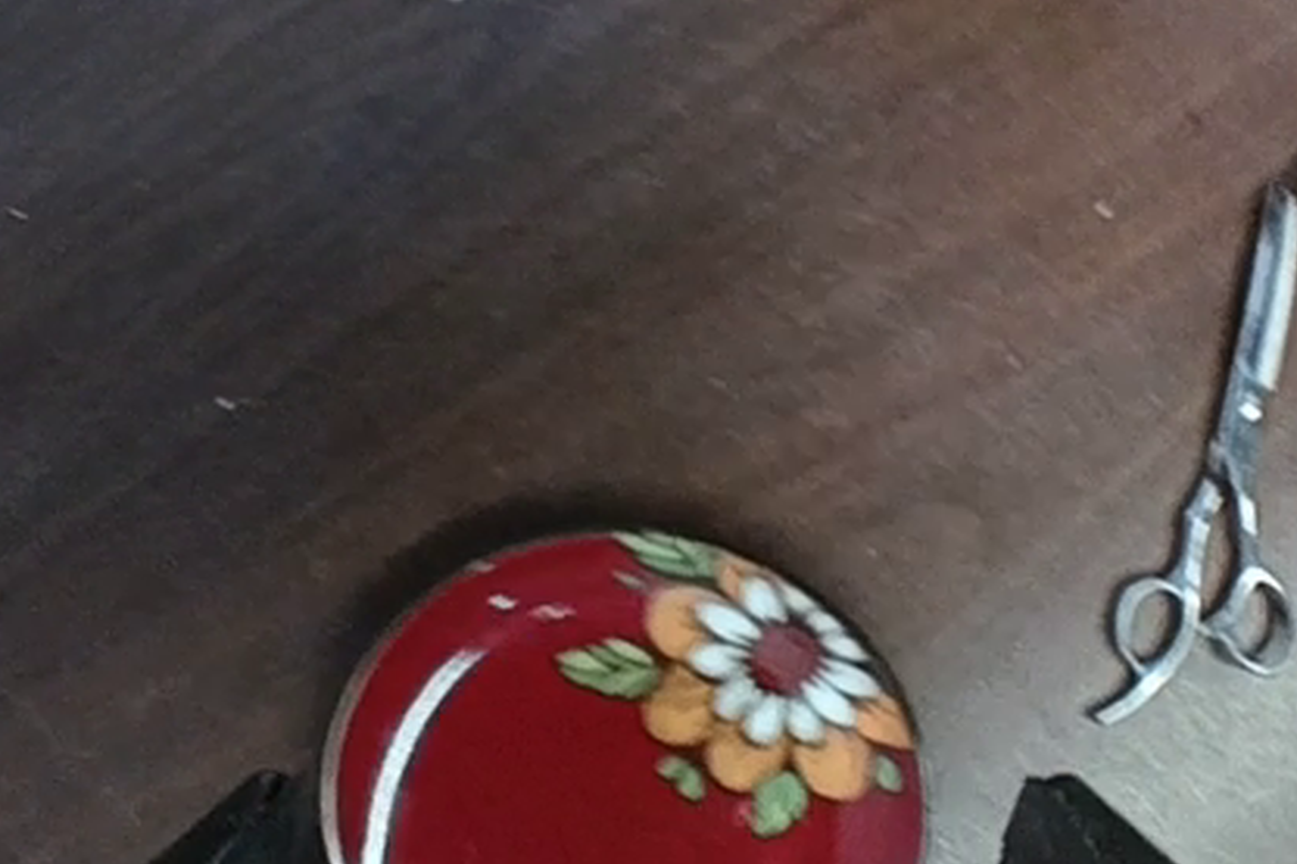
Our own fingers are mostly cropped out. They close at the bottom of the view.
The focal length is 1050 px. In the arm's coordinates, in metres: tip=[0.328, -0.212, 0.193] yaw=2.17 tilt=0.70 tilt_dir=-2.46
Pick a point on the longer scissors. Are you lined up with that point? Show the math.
Longer scissors: at (1245, 625)
Going straight down, the gripper lands at: (708, 680)
Error right in the picture ≈ 0.156 m
Error up in the picture ≈ 0.006 m
Picture right, in the arm's axes = (cos(yaw), sin(yaw)) = (cos(2.17), sin(2.17)) = (-0.564, 0.826)
Picture up, in the arm's axes = (-sin(yaw), cos(yaw)) = (-0.826, -0.564)
Move = error right × picture right + error up × picture up = 0.156 × (-0.564, 0.826) + 0.006 × (-0.826, -0.564) = (-0.093, 0.125) m
Goal = tip + move = (0.328, -0.212) + (-0.093, 0.125) = (0.235, -0.087) m
Distance to move = √((-0.093)² + 0.125²) = 0.156 m
Lined up (within 0.02 m)? 0.156 ≥ 0.02, so no
